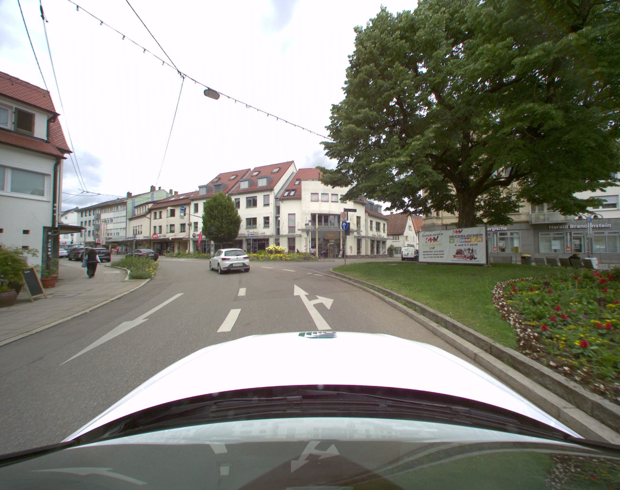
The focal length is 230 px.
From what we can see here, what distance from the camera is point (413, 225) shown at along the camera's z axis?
50.3m

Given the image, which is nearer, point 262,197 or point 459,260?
point 459,260

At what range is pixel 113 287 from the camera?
9550 mm

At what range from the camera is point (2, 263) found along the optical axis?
6359 mm

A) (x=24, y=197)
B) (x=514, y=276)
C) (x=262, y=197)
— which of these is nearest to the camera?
(x=514, y=276)

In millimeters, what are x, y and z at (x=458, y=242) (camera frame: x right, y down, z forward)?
(7403, -51, 11892)

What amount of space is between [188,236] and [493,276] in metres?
43.0

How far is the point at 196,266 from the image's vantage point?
64.2 feet

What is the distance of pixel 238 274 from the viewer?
525 inches

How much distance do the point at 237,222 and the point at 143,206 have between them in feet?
99.5

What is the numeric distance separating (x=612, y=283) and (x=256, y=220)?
3825cm

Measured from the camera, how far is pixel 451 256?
12188mm

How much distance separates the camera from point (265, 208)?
3441 cm

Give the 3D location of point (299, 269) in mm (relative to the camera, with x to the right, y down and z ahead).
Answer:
(-988, 1640, 15144)

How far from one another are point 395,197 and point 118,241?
200 ft

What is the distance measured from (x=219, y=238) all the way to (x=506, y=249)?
32.3m

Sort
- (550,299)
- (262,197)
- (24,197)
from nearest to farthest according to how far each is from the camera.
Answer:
(550,299)
(24,197)
(262,197)

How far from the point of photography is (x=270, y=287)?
8526mm

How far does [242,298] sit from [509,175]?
52.5 ft

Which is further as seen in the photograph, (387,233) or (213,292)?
(387,233)

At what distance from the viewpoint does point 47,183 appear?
9.82 m

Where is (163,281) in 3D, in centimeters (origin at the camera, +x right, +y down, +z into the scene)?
(-744, 184, 1146)

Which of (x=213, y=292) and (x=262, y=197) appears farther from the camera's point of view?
(x=262, y=197)
